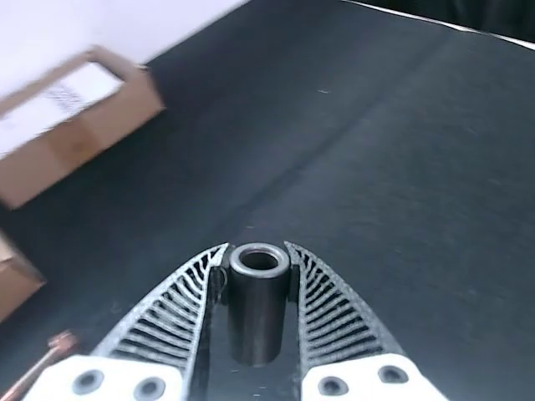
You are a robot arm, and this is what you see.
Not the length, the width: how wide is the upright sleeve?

2.0 cm

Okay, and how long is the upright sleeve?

4.2 cm

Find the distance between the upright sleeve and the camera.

12.1 cm

